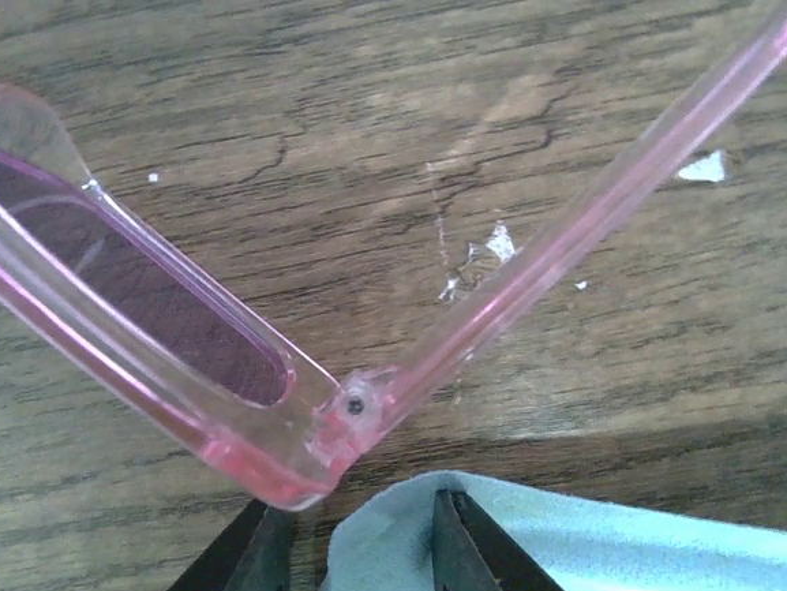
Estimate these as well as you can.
Could you tell me the side and height adjustment to line the gripper up with the light-blue cloth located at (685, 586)?
Slide 2.2 inches to the right and 0.3 inches down.
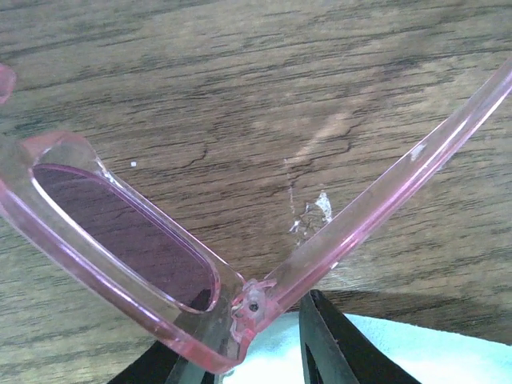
Could you tell me the side and height adjustment to line the gripper up with the light-blue cloth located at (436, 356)?
Slide 2.4 inches to the right and 0.9 inches down.
